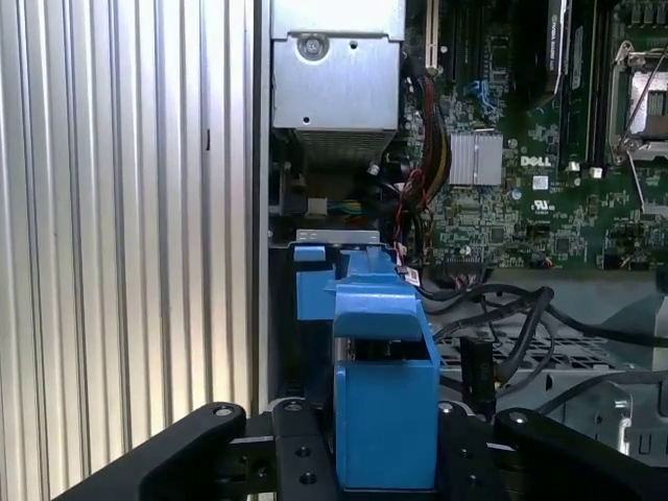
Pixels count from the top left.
Prompt: How far is the carrier at (381, 407) from where the picture was taken?
Response: It's 9.9 cm away.

Prompt: how far is it the spot at pixel (631, 286) to the carrier at (381, 407)
Response: approx 37.8 cm

Prompt: From where this photo was taken, how far away is the spot at pixel (302, 435)?
Response: Close to 9.9 cm.

Prompt: Identify whichever of the spot at pixel (365, 445) and the spot at pixel (163, 72) lies farther from the camera.
Response: Farther: the spot at pixel (163, 72)

Prompt: I'd like the distance from the camera to the spot at pixel (504, 419).
Response: Close to 10.9 cm.

Prompt: Range to the spot at pixel (631, 286)?
Response: 37.2 cm from the camera.

Prompt: Estimate the distance that separates the spot at pixel (67, 85) and the spot at pixel (302, 435).
Response: ~39.1 cm

